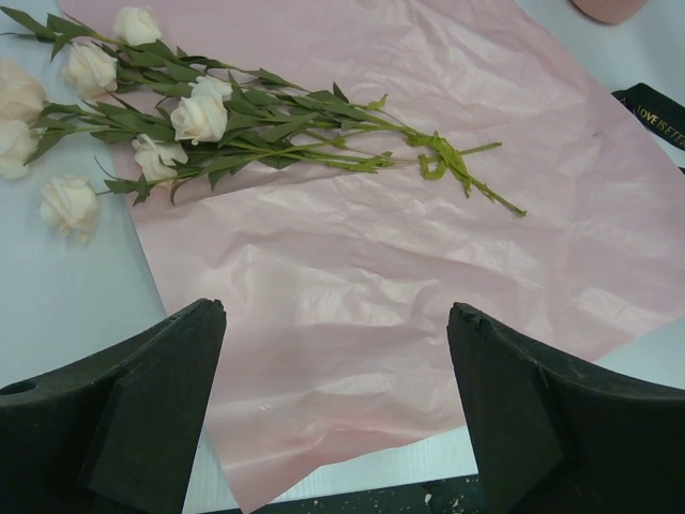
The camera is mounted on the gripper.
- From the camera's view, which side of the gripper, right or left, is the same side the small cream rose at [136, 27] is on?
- left
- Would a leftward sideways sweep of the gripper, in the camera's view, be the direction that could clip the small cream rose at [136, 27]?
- yes
